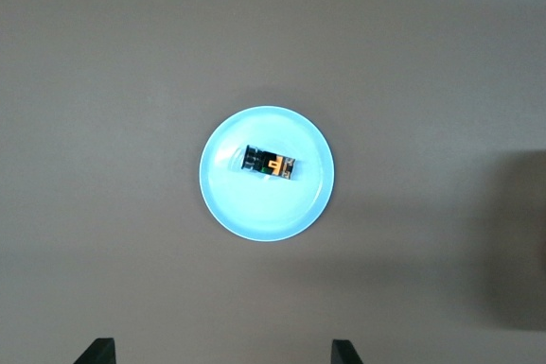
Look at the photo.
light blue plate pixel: <223, 194>
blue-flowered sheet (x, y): not in view
